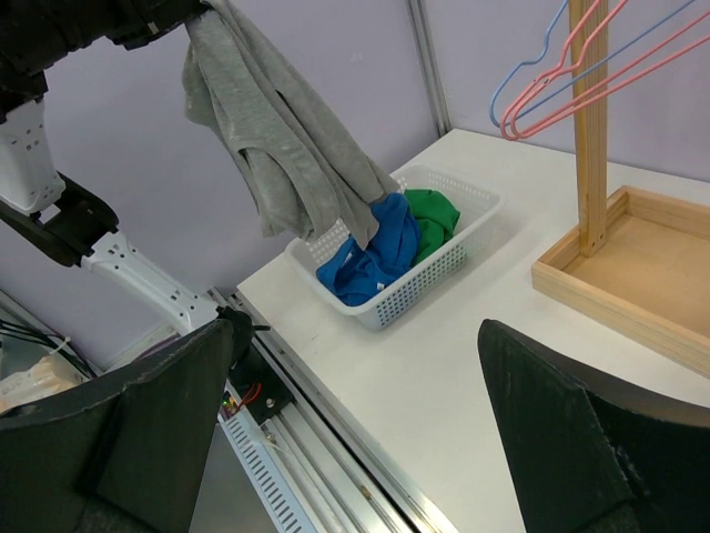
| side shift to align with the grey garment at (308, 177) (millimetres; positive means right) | -60 |
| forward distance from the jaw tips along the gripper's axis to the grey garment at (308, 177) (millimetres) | 357 |
